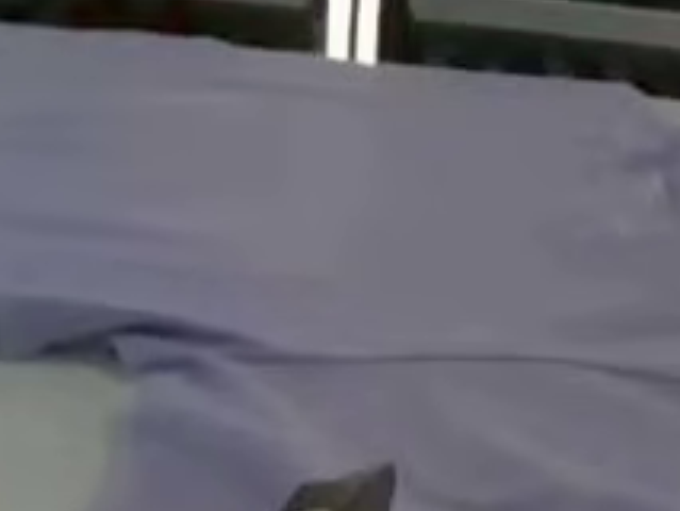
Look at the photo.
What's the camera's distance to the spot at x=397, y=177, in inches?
19.9 in or so.
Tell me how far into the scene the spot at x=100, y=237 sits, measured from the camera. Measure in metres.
Roughly 0.435 m.
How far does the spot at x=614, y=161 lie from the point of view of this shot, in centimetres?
Maybe 53.6 cm.
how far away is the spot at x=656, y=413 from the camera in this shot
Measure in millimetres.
About 337 mm from the camera.
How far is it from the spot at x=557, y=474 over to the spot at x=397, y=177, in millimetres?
Best guess: 228 mm.
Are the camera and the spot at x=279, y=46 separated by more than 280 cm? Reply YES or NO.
NO
